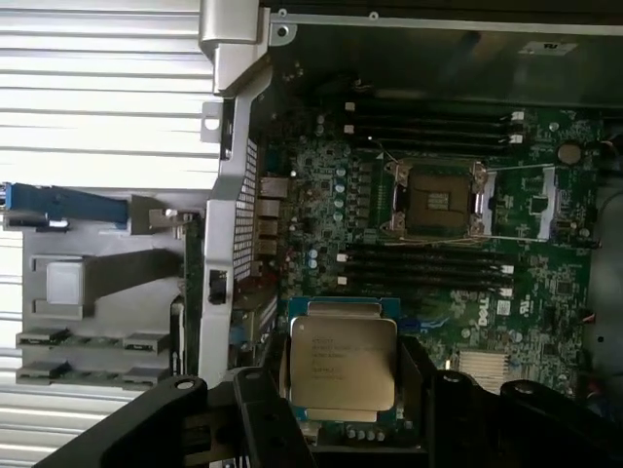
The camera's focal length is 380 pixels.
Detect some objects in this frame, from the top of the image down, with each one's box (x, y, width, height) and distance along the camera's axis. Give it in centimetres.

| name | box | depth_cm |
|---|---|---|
| black memory slot | [347, 98, 165, 29] | 35.1 |
| green motherboard | [267, 102, 336, 294] | 35.1 |
| black memory slot | [347, 112, 172, 24] | 35.1 |
| black memory slot | [353, 126, 157, 23] | 35.2 |
| black memory slot | [350, 135, 161, 23] | 35.6 |
| CPU socket | [381, 159, 105, 80] | 35.5 |
| black memory slot | [345, 244, 171, 20] | 35.8 |
| black memory slot | [348, 253, 155, 15] | 35.9 |
| black memory slot | [344, 259, 168, 20] | 35.7 |
| black memory slot | [345, 263, 168, 25] | 35.8 |
| black memory slot | [347, 274, 151, 18] | 36.1 |

